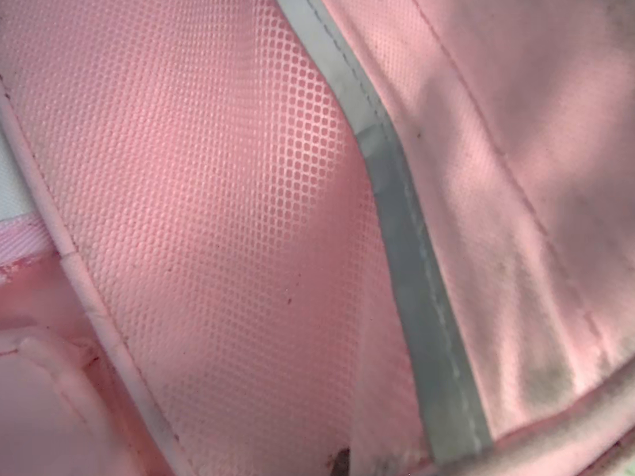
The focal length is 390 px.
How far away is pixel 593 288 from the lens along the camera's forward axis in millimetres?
61

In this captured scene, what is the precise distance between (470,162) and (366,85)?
0.103ft

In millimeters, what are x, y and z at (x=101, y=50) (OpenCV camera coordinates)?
(-66, -54, 130)

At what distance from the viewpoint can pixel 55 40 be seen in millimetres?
135

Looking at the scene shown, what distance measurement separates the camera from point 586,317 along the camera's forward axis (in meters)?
0.06

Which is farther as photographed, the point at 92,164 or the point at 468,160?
the point at 92,164

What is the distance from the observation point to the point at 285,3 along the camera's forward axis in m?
0.10

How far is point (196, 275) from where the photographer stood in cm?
11.3

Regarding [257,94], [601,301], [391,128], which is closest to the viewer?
[601,301]

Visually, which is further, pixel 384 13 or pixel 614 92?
pixel 384 13

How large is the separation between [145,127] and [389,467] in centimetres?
10.8

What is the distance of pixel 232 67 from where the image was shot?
0.11m

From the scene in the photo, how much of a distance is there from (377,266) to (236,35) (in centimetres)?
7.3

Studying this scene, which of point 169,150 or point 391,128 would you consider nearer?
point 391,128

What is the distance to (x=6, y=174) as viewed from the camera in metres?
0.13

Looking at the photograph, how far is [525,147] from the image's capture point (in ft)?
0.22

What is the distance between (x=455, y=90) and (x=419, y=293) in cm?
4.0

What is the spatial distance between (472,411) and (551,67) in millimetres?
64

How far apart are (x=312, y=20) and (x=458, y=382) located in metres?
0.09

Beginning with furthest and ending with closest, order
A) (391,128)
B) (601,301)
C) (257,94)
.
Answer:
(257,94)
(391,128)
(601,301)

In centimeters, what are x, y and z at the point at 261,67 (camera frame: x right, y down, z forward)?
(-1.4, -4.2, 10.5)

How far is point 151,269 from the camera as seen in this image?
0.383 ft

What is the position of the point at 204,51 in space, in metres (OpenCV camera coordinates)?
(-0.032, -0.051, 0.118)
